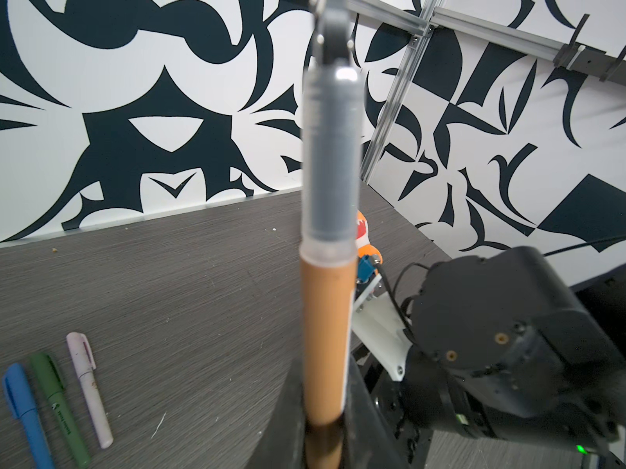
Question: Report the depth value at the orange-brown pen located at (328,324). [inches] Just the number.
Answer: 2.2

Question: Between point (41,303) and point (374,190), how much farther out is the latter in inches? Just the number.
Answer: 18.4

Question: Guess how far point (153,120) is from the lens. [inches] Just the number.
Answer: 17.9

Question: What depth does the camera see point (434,227) at in inches? Just the number.
Answer: 30.5

Question: camera to point (163,55) distance pls
[inches] Just the number.
Answer: 16.0

Question: I'm wondering how far point (286,442) is from the orange-brown pen located at (328,324). [inches] Just the number.
Answer: 1.2

